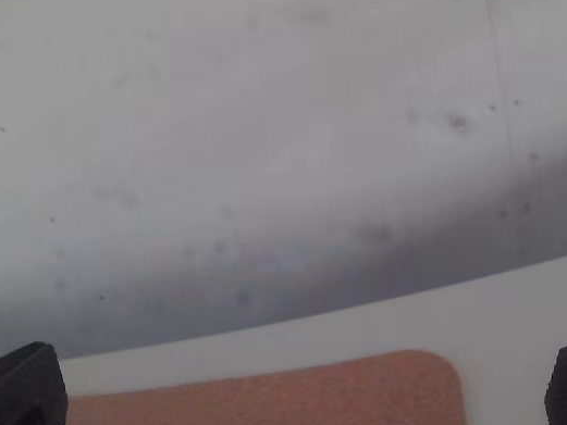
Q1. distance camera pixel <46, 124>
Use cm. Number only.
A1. 72.1

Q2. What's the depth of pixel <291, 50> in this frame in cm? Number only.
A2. 67.3

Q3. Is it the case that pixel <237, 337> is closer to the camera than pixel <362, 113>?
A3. yes

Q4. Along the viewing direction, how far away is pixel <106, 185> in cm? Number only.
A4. 76.9

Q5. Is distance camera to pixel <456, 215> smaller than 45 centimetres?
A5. no

